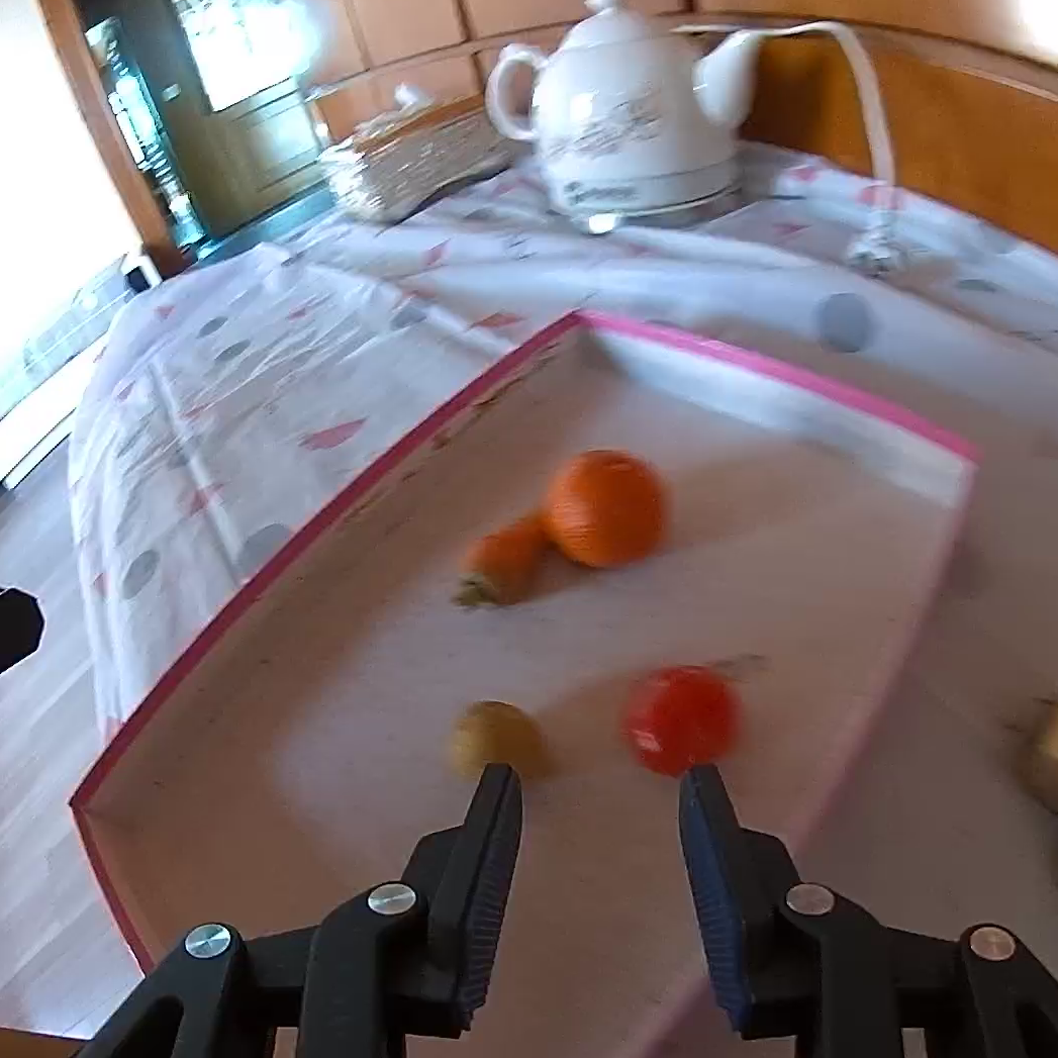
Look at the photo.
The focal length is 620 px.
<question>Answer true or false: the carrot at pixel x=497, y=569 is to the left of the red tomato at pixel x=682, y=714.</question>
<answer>true</answer>
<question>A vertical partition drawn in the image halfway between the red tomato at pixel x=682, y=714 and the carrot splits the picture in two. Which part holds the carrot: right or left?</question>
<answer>left</answer>
